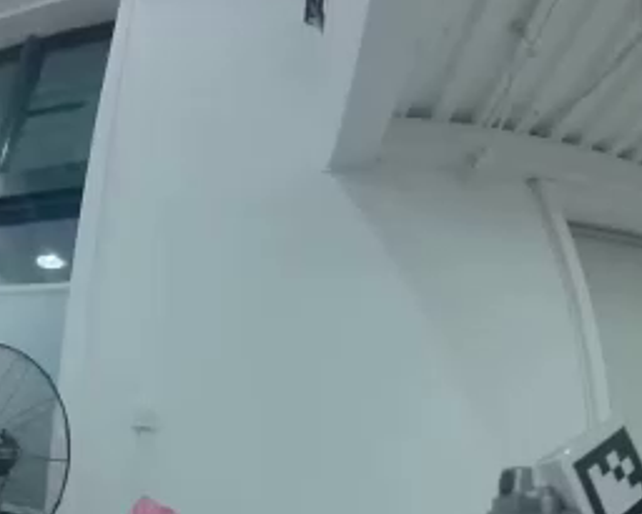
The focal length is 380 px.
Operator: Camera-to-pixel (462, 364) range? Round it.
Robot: 1.6 m
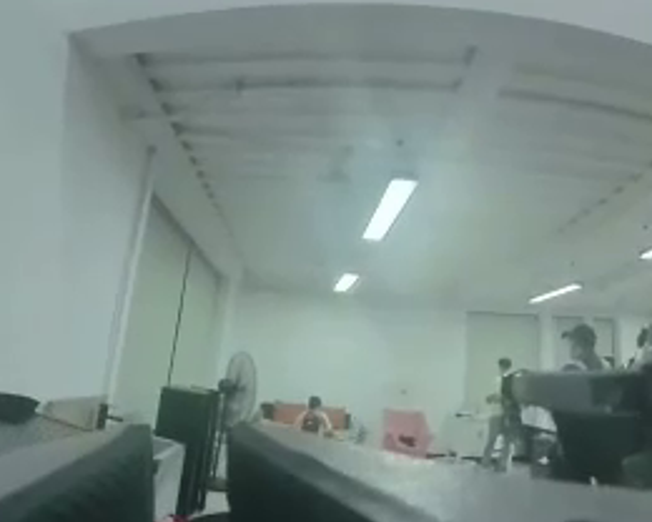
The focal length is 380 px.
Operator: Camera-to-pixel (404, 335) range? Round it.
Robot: 6.2 m
